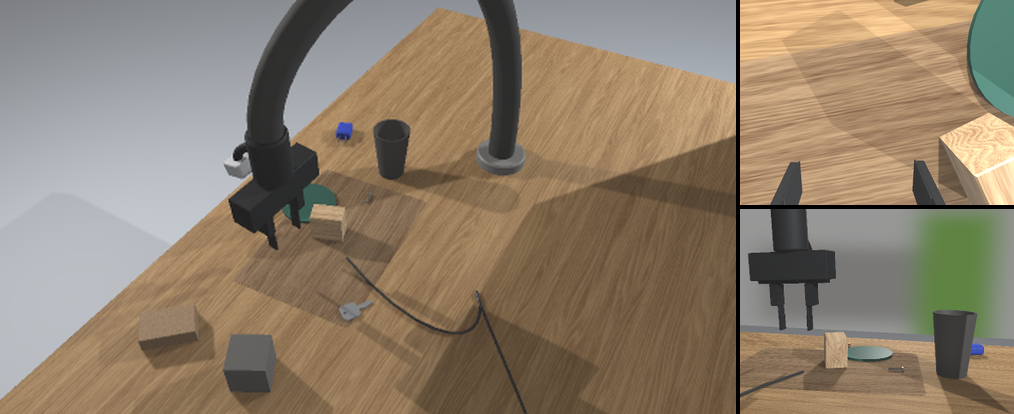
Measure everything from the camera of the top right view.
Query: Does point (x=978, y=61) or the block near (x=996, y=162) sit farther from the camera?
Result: point (x=978, y=61)
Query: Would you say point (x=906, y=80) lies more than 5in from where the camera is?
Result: yes
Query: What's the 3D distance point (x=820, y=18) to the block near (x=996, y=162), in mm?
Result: 115mm
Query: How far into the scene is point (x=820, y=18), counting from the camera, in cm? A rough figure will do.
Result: 14cm
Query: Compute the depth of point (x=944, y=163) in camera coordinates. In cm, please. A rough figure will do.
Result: 18cm
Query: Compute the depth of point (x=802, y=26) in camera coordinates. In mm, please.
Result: 145mm
